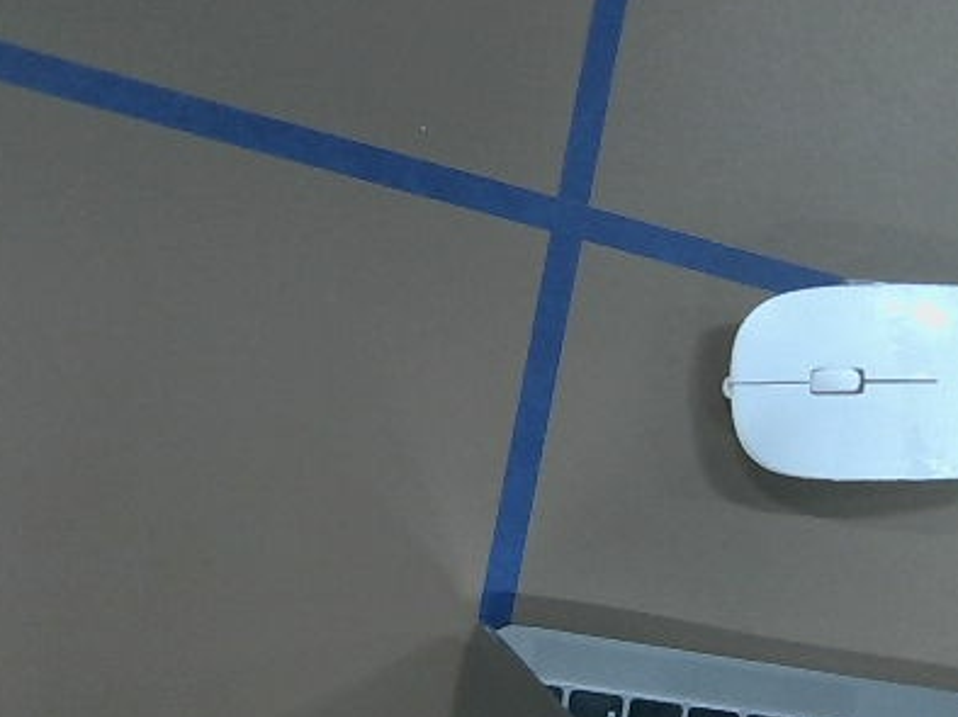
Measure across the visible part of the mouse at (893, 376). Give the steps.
Physical span ≈ 5.6 cm
Edge pixels: (893, 285), (893, 480)
Span in pixels = 480 - 285 = 195 px
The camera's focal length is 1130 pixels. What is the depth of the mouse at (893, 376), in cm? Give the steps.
Depth = focal length × physical span / span in pixels = 1130 × 5.6 / 195 = 32.5 cm
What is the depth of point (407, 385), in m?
0.313
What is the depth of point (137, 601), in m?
0.294
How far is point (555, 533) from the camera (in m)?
0.322
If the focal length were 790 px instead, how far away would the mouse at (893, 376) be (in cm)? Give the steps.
Depth = focal length × physical span / span in pixels = 790 × 5.6 / 195 = 22.7 cm
